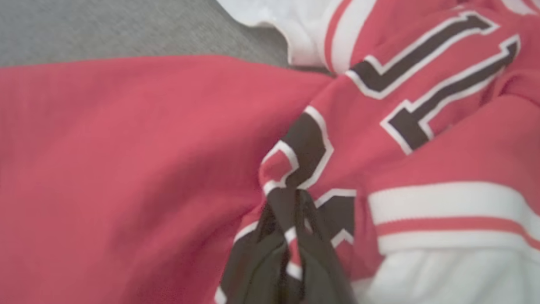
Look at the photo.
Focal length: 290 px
depth from camera for pixel (444, 233)
No need to be exact.
8cm
Where along the depth axis is pixel (457, 265), counting from the camera? No need to be exact.
8cm
Where along the depth axis is pixel (387, 127), counting from the camera? No need to be exact.
11cm
Please report the distance between the lens and pixel (170, 184). No need to be exact.
11cm
I want to know how far pixel (53, 127) is from the camera. No need to be exact.
13cm
Looking at this photo, what's the depth of pixel (190, 142)? No need to be exact.
11cm
Say the depth of pixel (389, 4). No need to be exact.
13cm
How long would a straight line from pixel (387, 127) to pixel (53, 127) be? No need to be exact.
14cm
